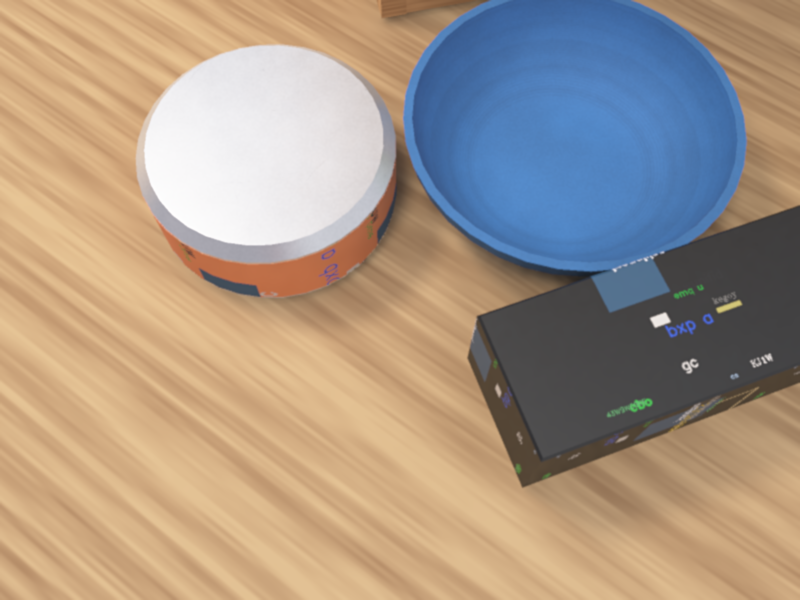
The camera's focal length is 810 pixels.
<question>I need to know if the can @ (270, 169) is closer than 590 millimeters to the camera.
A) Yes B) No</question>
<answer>A</answer>
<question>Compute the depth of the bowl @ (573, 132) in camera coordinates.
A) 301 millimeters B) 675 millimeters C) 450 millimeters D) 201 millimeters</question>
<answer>A</answer>
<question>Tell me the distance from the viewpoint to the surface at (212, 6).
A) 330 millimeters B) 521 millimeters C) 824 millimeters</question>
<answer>A</answer>
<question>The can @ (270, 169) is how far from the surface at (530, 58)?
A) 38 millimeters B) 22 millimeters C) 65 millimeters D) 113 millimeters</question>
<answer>D</answer>
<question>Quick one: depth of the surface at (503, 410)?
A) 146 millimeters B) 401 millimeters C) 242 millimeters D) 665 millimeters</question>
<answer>C</answer>
